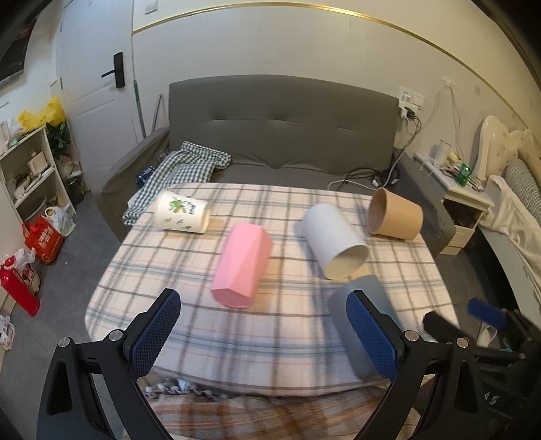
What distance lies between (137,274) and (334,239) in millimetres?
291

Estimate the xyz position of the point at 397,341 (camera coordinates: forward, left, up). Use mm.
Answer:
(61, -51, -47)

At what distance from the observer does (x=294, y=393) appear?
0.169m

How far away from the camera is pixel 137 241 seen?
0.320 meters

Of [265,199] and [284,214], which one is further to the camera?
[265,199]

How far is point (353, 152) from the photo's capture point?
92.4cm

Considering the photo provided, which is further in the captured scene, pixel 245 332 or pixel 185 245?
pixel 185 245

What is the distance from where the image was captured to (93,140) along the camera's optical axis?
1132 millimetres

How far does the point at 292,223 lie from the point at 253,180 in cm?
55.6

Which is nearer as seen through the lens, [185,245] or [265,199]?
[185,245]

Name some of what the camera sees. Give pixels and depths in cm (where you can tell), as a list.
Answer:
- white cup (333, 245): 25.4 cm
- checked cloth (188, 167): 82.6 cm
- brown cup (395, 218): 31.4 cm
- grey sofa (280, 135): 93.2 cm
- shelf (27, 176)
- bedside cabinet (465, 210)

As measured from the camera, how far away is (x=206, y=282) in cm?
27.2

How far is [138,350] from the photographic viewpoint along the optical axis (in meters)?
0.057

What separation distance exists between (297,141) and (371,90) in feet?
1.523

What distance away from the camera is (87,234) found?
1.042m

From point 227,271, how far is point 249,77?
3.069ft

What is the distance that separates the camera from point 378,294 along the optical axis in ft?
0.640

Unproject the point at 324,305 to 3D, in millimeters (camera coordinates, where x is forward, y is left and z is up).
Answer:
(254, -72, -111)
